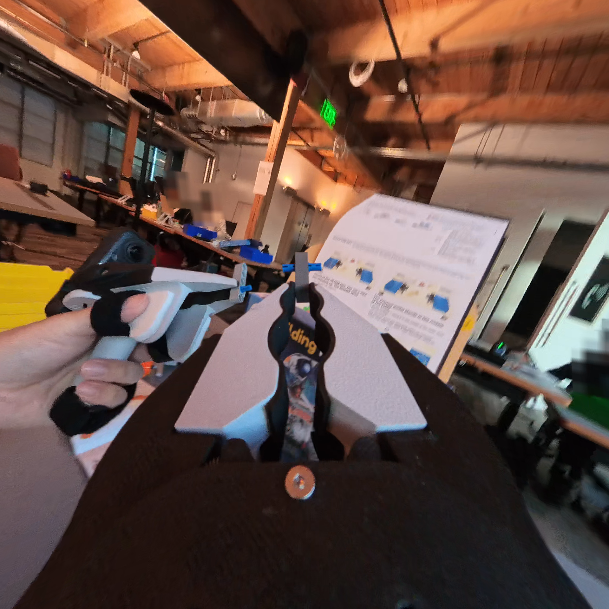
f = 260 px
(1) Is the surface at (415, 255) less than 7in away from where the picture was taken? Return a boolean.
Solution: False
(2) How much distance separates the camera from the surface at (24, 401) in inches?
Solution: 6.9in.
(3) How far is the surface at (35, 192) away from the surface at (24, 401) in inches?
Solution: 95.9in.
